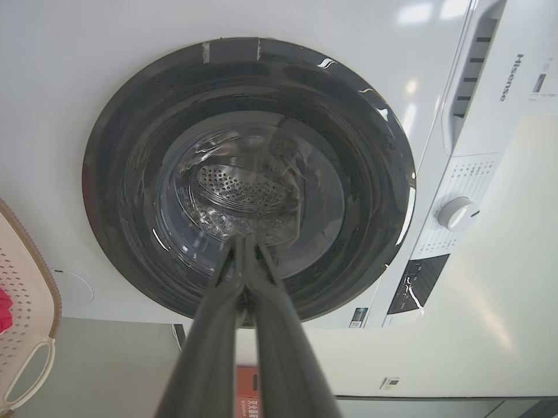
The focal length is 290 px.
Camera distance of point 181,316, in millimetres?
Looks like 605 millimetres.

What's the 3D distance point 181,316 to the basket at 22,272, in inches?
That's roughly 12.1 inches.

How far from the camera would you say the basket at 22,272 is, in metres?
It's 0.411 metres away.

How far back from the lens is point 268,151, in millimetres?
I'd say 439 millimetres.

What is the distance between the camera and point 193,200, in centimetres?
Approximately 47.8 centimetres.

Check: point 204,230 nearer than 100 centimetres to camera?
yes

